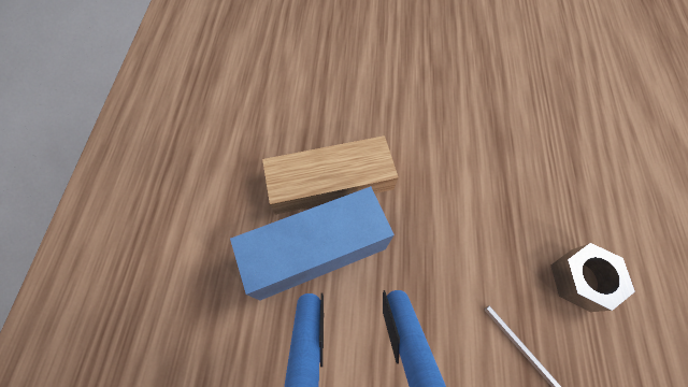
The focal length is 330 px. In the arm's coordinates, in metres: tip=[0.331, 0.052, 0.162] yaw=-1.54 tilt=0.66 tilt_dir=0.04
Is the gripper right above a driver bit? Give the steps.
Driver bit: pixel (521, 347)
Spot straight below the gripper: (347, 312)
Error right in the image ≈ 0.113 m
Error up in the image ≈ -0.026 m
Image right, in the arm's axes = (cos(yaw), sin(yaw)) = (cos(-1.54), sin(-1.54)) = (0.031, -1.000)
Image up, in the arm's axes = (-sin(yaw), cos(yaw)) = (1.000, 0.031)
Move = error right * image right + error up * image up = 0.113 * (0.031, -1.000) + (-0.026) * (1.000, 0.031) = (-0.022, -0.114) m
Goal = tip + move = (0.331, 0.052) + (-0.022, -0.114) = (0.309, -0.062) m
Distance to move = sqrt((-0.022)^2 + (-0.114)^2) = 0.116 m
Lined up (within 0.02 m)? 0.116 >= 0.02, so no
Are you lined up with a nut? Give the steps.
Nut: pixel (604, 274)
Spot straight below the gripper: (347, 312)
Error right in the image ≈ 0.183 m
Error up in the image ≈ 0.017 m
Image right, in the arm's axes = (cos(yaw), sin(yaw)) = (cos(-1.54), sin(-1.54)) = (0.031, -1.000)
Image up, in the arm's axes = (-sin(yaw), cos(yaw)) = (1.000, 0.031)
Move = error right * image right + error up * image up = 0.183 * (0.031, -1.000) + 0.017 * (1.000, 0.031) = (0.023, -0.182) m
Goal = tip + move = (0.331, 0.052) + (0.023, -0.182) = (0.354, -0.130) m
Distance to move = sqrt(0.023^2 + (-0.182)^2) = 0.183 m
Lined up (within 0.02 m)? 0.183 >= 0.02, so no
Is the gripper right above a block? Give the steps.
Block: pixel (311, 243)
Spot straight below the gripper: (347, 312)
Error right in the image ≈ -0.023 m
Error up in the image ≈ 0.040 m
Image right, in the arm's axes = (cos(yaw), sin(yaw)) = (cos(-1.54), sin(-1.54)) = (0.031, -1.000)
Image up, in the arm's axes = (-sin(yaw), cos(yaw)) = (1.000, 0.031)
Move = error right * image right + error up * image up = -0.023 * (0.031, -1.000) + 0.040 * (1.000, 0.031) = (0.039, 0.024) m
Goal = tip + move = (0.331, 0.052) + (0.039, 0.024) = (0.370, 0.076) m
Distance to move = sqrt(0.039^2 + 0.024^2) = 0.046 m
Lined up (within 0.02 m)? 0.046 >= 0.02, so no
